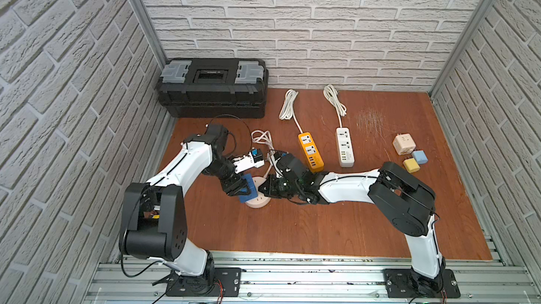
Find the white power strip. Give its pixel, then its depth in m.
(347, 159), 0.981 m
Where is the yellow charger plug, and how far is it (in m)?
(411, 165), 0.976 m
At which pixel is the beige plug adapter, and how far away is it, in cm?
(404, 144), 99.7 cm
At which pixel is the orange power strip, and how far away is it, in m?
(314, 157), 0.981 m
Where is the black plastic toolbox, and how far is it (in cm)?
(222, 88), 100.6 cm
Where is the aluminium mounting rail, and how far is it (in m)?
(288, 288), 0.761 m
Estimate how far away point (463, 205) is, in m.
0.906
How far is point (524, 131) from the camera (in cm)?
77.8
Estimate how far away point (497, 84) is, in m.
0.888
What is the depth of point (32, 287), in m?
0.578
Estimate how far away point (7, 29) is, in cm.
50.8
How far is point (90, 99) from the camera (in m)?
0.730
